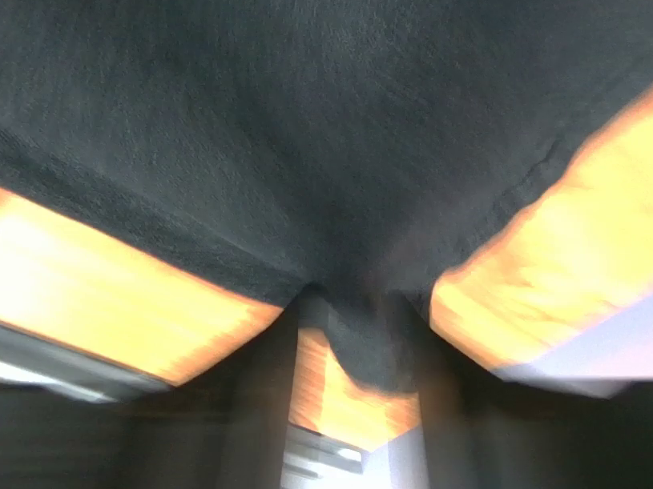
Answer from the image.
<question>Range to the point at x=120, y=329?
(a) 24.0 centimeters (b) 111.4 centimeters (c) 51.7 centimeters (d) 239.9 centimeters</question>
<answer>a</answer>
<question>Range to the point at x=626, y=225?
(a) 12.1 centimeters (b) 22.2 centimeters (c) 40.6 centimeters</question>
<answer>b</answer>
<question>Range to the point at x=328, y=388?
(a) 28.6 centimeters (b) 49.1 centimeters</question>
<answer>a</answer>
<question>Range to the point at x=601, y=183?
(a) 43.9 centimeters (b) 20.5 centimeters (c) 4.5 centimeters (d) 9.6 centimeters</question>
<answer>b</answer>
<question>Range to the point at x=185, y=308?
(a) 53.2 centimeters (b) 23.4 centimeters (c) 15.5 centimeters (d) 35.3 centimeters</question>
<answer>b</answer>
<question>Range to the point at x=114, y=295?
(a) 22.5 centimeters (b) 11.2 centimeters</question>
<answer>a</answer>
